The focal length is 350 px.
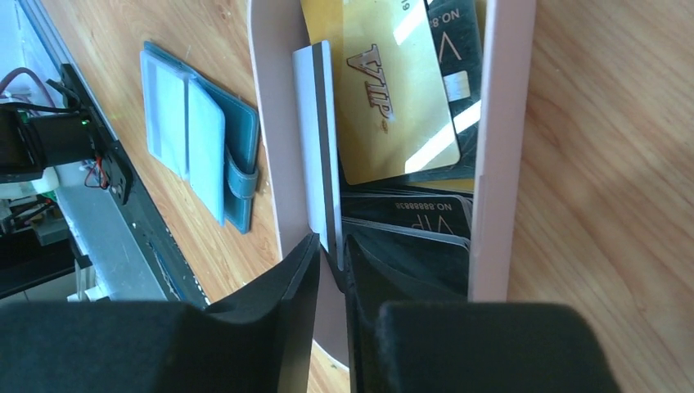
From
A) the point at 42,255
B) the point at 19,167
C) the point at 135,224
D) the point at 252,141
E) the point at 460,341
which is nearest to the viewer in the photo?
the point at 460,341

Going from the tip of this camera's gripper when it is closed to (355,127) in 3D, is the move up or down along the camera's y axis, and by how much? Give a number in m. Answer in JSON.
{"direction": "up", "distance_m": 0.047}

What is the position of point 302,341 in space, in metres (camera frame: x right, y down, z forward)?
(-0.011, 0.039, 0.093)

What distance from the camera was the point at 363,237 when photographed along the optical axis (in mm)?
162

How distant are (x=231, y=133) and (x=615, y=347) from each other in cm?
23.3

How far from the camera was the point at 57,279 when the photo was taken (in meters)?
3.571

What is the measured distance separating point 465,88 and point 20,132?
0.502 metres

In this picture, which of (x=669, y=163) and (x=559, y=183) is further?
(x=559, y=183)

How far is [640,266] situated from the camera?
11.6 centimetres

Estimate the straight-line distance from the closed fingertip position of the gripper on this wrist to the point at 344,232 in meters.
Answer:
0.021

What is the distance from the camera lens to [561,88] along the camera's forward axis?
11.6 centimetres

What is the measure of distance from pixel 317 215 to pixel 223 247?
0.617 ft

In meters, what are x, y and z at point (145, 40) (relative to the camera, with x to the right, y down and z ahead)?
(-0.174, -0.135, 0.306)

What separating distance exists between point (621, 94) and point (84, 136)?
53.5cm

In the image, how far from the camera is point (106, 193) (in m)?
0.528

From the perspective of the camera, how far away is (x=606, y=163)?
0.114 m

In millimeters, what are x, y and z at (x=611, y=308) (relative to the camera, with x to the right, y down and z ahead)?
(96, 41, 125)

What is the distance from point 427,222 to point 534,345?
10.8cm

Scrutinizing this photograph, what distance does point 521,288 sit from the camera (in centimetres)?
14.6

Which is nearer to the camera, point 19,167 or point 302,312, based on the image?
point 302,312

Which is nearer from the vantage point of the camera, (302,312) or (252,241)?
(302,312)

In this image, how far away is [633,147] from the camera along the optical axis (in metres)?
0.108

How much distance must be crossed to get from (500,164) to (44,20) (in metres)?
0.652

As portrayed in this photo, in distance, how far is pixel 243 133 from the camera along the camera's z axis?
23.5 cm

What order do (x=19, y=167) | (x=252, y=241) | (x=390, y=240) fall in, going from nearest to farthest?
(x=390, y=240) < (x=252, y=241) < (x=19, y=167)

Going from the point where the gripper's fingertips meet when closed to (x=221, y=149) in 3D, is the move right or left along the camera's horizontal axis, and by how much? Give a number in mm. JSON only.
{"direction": "left", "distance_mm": 76}

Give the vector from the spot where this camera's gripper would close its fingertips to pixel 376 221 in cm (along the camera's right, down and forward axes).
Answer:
(2.0, -0.8, 0.4)
